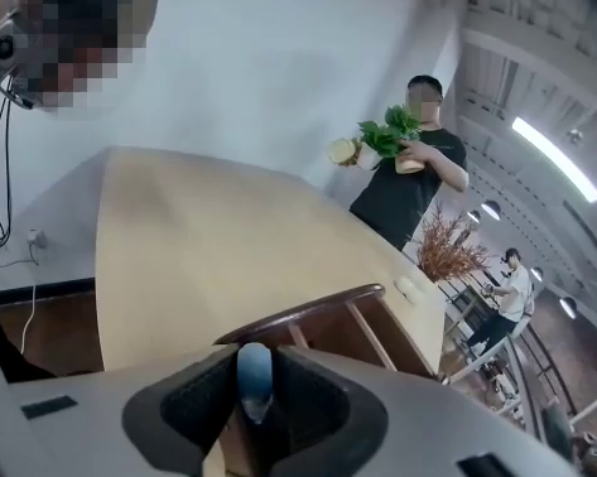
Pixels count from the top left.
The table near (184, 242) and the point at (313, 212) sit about 50 cm from each other.
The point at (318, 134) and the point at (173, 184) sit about 95 cm from each other.
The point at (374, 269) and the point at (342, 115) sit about 103 cm from each other.
